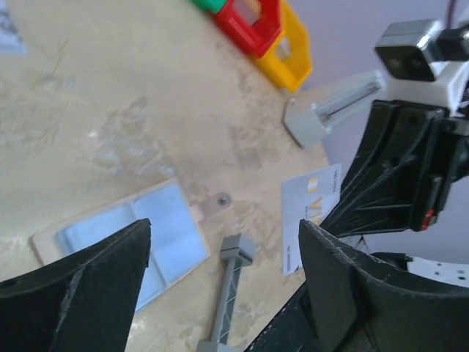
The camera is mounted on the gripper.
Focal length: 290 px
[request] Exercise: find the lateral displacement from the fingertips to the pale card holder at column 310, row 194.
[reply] 6.1 centimetres right
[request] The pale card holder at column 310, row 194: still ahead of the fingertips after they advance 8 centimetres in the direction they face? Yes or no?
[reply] no
